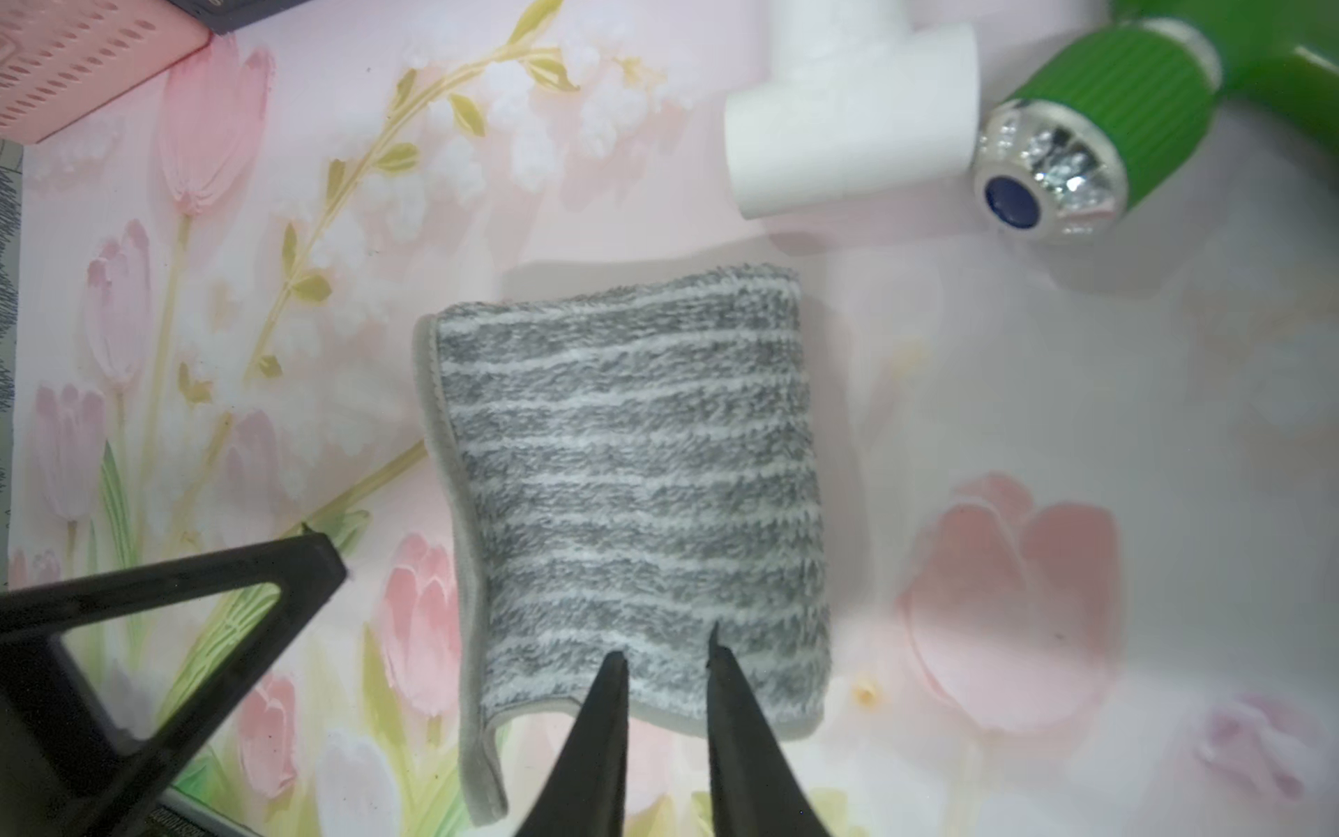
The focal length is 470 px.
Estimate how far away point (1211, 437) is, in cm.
11.9
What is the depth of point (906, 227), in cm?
14.5
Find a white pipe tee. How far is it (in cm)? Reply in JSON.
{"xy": [848, 123], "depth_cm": 12.0}
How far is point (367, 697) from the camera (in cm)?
22.2
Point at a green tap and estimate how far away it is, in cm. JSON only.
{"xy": [1116, 109], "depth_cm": 9.8}
